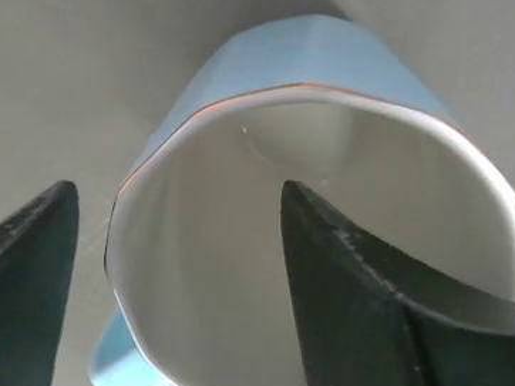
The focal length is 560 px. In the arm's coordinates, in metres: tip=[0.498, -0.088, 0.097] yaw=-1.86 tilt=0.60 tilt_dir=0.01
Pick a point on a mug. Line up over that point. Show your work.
Mug: at (198, 328)
Spot straight below the gripper: (179, 191)
Gap right in the image ≈ 0.010 m
Gap up in the image ≈ -0.025 m
Image right, in the arm's axes = (cos(yaw), sin(yaw)) = (cos(-1.86), sin(-1.86)) = (-0.285, -0.958)
Image up, in the arm's axes = (-sin(yaw), cos(yaw)) = (0.958, -0.285)
Move = gap right · image right + gap up · image up = 0.010 · (-0.285, -0.958) + (-0.025) · (0.958, -0.285) = (-0.027, -0.002) m
New position = tip + move = (0.498, -0.088) + (-0.027, -0.002) = (0.471, -0.090) m
Distance to move = √((-0.027)² + (-0.002)²) = 0.027 m
Lined up already (within 0.02 m)? 0.027 ≥ 0.02, so no
